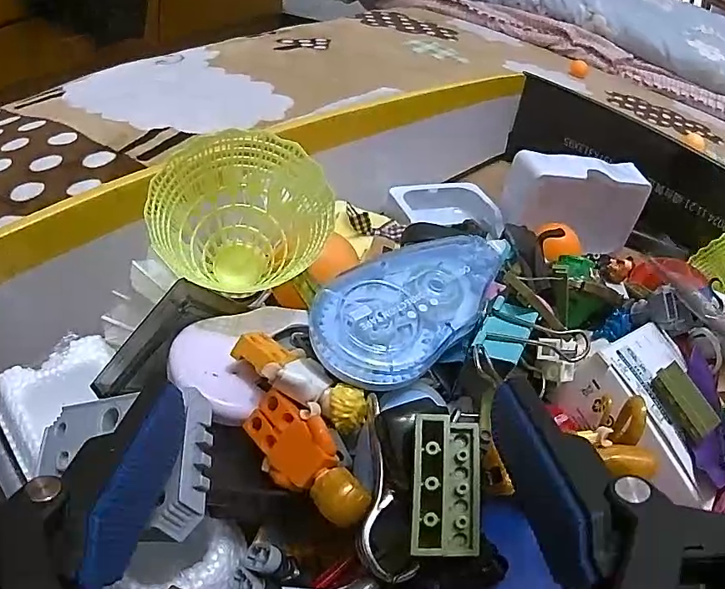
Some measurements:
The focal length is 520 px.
From where this photo was taken, how far away is the spot at (42, 57)? Use centimeters.
Answer:
approximately 135.4 centimeters
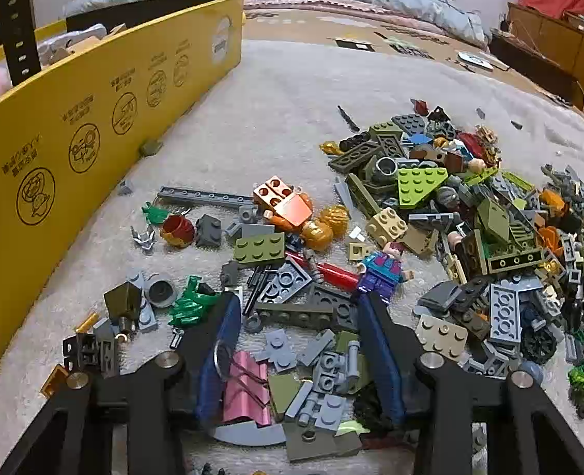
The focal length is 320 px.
From where this photo was taken, how far away is the spot at (426, 89)? Use centimeters.
Answer:
approximately 34.4 centimeters
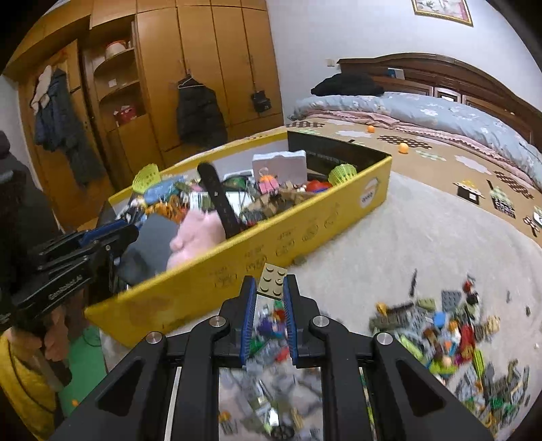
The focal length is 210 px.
From where this photo was taken, how far away is the spot at (348, 105)? Use centimeters.
Answer:
approximately 110.5 centimeters
